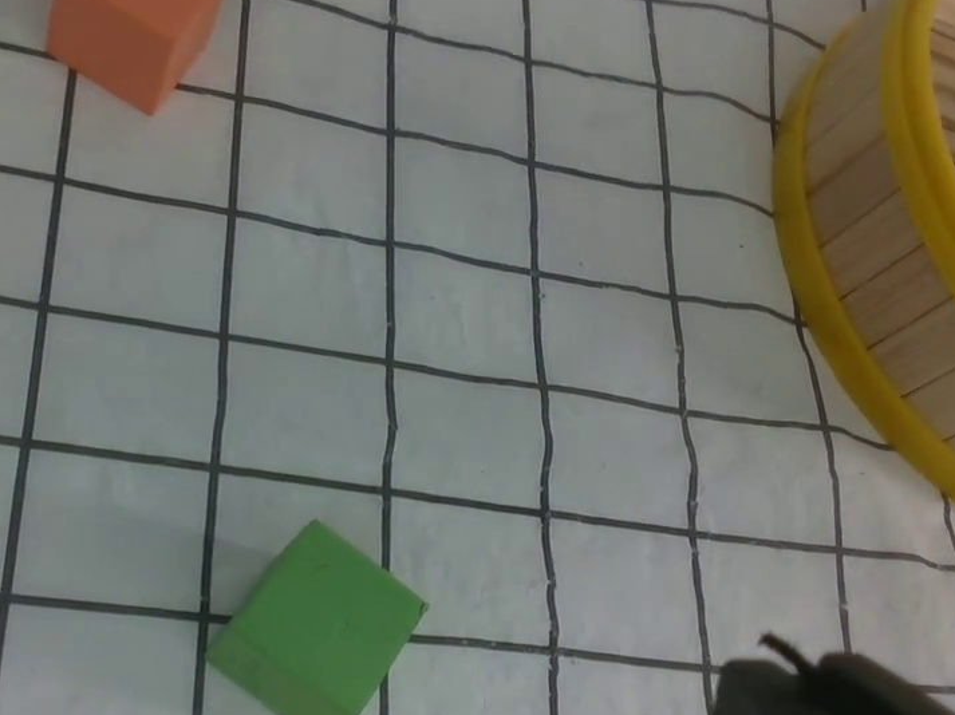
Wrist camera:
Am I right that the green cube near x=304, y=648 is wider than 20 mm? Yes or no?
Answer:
yes
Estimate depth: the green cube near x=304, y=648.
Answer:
around 0.275 m
